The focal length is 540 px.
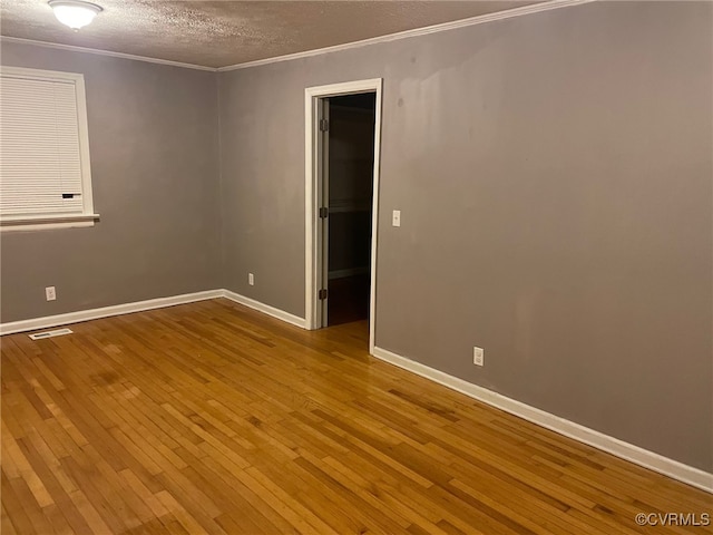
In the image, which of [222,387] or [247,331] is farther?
[247,331]

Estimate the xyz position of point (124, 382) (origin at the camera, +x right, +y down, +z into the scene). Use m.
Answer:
(-1.57, 0.78, 3.64)

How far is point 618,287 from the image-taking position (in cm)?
274

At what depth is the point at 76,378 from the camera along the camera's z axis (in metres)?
3.68

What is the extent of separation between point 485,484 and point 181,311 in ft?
11.9

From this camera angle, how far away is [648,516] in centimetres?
236

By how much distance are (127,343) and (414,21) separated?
326 centimetres

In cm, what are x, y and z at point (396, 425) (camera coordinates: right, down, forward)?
(23, 92, 314)

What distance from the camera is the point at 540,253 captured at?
305 cm

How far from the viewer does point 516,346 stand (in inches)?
128

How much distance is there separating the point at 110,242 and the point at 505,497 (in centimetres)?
407

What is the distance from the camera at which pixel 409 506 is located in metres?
2.40

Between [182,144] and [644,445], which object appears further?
[182,144]

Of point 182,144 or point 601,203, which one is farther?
point 182,144

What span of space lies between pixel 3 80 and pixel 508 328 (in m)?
4.23

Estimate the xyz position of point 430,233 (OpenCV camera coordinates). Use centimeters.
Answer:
(50, -23, 364)

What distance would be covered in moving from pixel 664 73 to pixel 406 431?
7.35 ft

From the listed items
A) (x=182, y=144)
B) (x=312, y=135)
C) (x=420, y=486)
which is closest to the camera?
(x=420, y=486)

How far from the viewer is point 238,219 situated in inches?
216

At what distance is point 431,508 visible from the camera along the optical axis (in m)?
2.38

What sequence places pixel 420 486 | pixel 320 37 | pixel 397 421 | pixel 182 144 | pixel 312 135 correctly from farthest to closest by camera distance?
pixel 182 144, pixel 312 135, pixel 320 37, pixel 397 421, pixel 420 486

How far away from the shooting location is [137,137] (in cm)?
498

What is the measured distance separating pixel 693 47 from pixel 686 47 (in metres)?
0.03
